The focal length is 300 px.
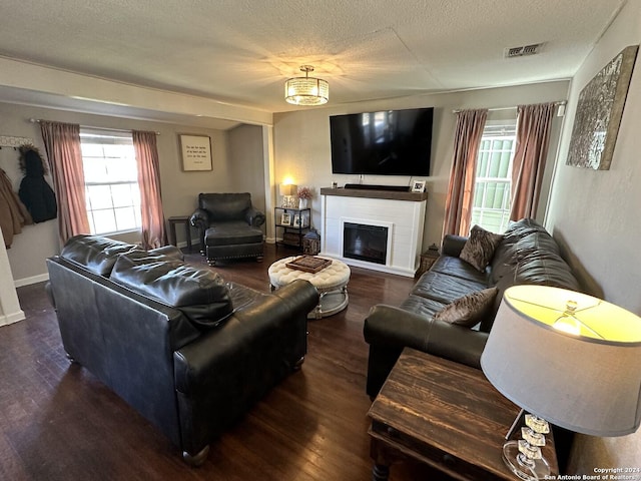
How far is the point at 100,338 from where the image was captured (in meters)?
1.78

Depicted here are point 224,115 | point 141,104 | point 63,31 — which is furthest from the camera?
point 224,115

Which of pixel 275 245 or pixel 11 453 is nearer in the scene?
pixel 11 453

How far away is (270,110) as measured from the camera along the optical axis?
5098 mm

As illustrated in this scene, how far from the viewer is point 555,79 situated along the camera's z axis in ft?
10.5

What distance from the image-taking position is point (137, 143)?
4.53 m

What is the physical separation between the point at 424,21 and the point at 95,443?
310cm

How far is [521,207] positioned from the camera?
11.6 ft

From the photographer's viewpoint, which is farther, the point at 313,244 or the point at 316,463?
the point at 313,244

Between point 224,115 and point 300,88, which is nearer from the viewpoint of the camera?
point 300,88

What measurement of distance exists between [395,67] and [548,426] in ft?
9.31

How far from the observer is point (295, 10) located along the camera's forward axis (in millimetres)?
1732

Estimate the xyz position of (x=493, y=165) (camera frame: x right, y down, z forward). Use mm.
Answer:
(2160, -933, 3758)

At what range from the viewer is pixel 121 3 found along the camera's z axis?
5.47 feet

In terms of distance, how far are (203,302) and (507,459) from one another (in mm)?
1306

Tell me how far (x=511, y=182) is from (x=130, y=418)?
13.9 feet

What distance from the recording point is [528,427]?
1.01m

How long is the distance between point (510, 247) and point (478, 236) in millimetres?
522

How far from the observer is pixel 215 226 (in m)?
4.86

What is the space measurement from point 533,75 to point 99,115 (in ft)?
17.4

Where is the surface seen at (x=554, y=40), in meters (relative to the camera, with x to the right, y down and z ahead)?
(1.68, -1.44, 2.16)

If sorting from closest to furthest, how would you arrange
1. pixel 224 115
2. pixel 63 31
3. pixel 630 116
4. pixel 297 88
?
pixel 630 116 < pixel 63 31 < pixel 297 88 < pixel 224 115

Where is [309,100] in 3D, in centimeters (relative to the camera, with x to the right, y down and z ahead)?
(-10, -133, 286)
